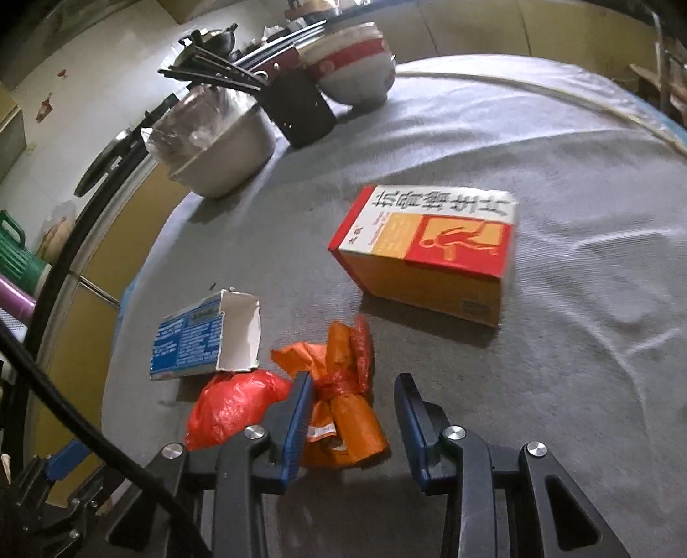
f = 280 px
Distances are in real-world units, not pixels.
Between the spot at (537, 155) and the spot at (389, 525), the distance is 0.26 m.
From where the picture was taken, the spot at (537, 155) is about 0.17 m away.
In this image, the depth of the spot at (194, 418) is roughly 0.12 m.
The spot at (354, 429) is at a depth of 0.10 m.
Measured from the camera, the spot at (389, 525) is 0.09 m away.
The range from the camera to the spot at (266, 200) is 0.30 m.
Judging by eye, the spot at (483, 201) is 0.11 m from the camera.
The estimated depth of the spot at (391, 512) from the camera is 0.10 m.
